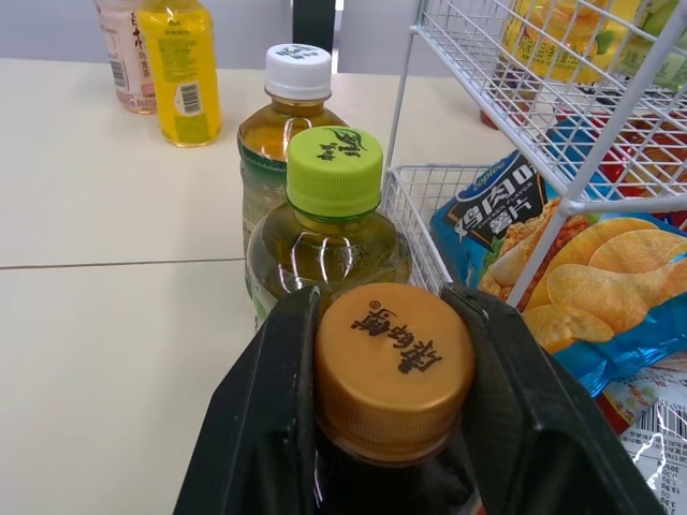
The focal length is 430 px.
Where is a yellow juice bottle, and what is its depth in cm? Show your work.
Pixel: (175, 26)
Edge pixels: (152, 75), (216, 68)
Size in the image = √((216 - 152)² + (75 - 68)²) = 64 px
Real size ≈ 5.7 cm
Depth = focal length · real size / size in the image = 430 · 5.7 / 64 = 38.3 cm
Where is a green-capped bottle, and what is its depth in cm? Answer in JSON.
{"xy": [327, 238], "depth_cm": 13.4}
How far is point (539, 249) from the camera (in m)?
0.134
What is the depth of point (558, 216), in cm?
12.4
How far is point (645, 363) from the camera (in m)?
0.184
